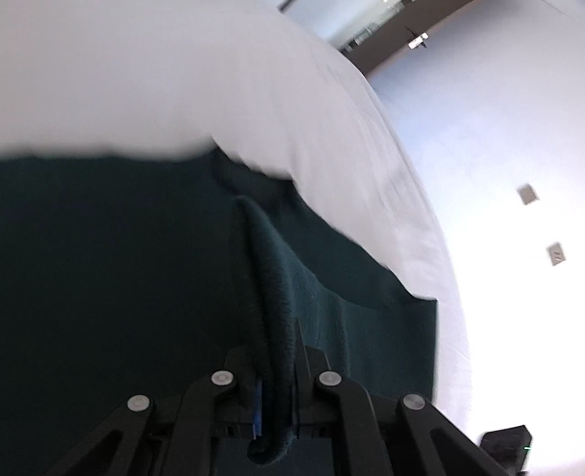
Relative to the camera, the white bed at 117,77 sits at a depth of 19.9 cm.
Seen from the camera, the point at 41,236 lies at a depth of 11.1 cm.
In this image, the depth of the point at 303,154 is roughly 33.9 cm.
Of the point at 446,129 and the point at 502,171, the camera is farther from the point at 446,129.
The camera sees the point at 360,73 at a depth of 96.9 cm.
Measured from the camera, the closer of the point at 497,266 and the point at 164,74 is the point at 164,74.
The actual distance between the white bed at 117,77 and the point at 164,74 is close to 5.8 cm.
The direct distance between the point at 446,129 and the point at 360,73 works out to 82.7 cm.
